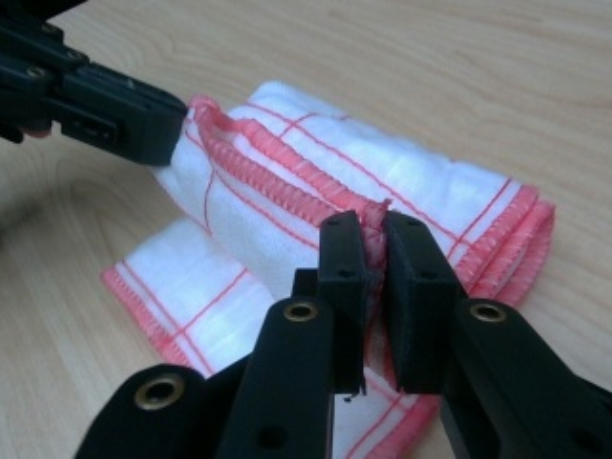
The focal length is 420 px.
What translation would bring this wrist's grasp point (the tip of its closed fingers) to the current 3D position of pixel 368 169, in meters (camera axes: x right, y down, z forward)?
(0.008, -0.028, 0.038)

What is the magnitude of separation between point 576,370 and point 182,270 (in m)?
0.153

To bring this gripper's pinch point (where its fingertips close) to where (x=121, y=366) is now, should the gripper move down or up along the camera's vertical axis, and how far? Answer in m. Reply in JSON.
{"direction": "down", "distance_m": 0.048}

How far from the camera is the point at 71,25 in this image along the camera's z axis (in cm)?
41.8

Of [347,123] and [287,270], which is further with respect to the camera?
[347,123]

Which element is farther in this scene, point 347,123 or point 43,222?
point 43,222

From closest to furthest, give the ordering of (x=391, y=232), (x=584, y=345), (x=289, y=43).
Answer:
(x=391, y=232), (x=584, y=345), (x=289, y=43)

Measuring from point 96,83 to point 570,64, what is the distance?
0.244 metres

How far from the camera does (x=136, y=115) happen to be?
149 mm

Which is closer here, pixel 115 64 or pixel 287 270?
pixel 287 270

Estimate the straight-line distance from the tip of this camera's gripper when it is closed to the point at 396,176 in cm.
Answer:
4.3

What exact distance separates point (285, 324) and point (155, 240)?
0.482 feet

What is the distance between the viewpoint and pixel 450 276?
7.4 cm

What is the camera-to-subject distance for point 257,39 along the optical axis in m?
0.322

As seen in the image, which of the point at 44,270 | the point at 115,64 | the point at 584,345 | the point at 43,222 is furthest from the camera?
the point at 115,64

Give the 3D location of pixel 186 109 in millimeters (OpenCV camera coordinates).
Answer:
(-45, -46, 161)

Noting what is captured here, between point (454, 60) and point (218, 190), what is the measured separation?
0.623 ft

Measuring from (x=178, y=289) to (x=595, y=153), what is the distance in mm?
197

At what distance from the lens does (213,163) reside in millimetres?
151

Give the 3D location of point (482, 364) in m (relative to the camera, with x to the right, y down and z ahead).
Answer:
(0.025, 0.019, 0.058)

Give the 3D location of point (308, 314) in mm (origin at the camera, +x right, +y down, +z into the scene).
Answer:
(1, 14, 69)

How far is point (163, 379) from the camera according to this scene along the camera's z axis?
0.193 ft

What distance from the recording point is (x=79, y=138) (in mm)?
156

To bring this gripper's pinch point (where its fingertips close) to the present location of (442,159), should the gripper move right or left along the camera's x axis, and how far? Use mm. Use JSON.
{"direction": "right", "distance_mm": 36}

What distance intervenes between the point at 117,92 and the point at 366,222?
0.105 m

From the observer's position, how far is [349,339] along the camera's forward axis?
0.075 m

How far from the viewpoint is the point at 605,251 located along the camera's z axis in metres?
0.156
